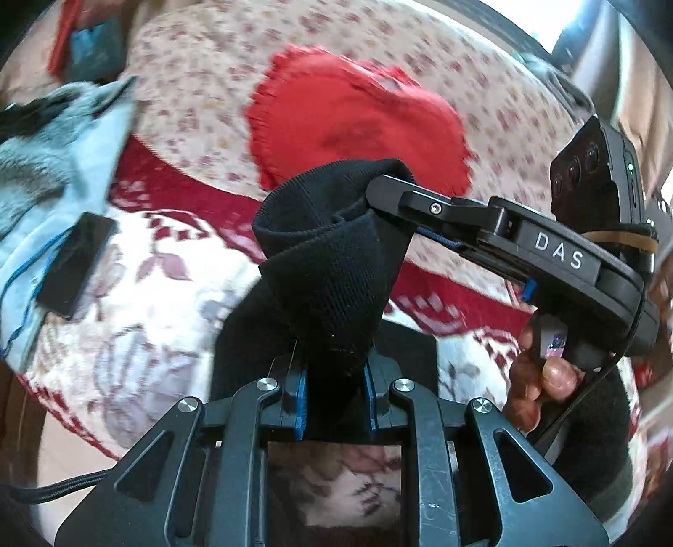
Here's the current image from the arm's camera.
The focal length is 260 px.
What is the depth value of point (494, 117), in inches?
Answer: Roughly 17.5 inches.
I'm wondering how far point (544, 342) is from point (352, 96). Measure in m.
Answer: Roughly 0.405 metres.
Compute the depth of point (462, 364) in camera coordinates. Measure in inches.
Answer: Roughly 11.6 inches.
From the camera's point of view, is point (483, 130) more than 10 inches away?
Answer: Yep.
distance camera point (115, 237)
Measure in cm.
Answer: Roughly 25.5 centimetres.
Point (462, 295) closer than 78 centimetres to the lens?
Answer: Yep.
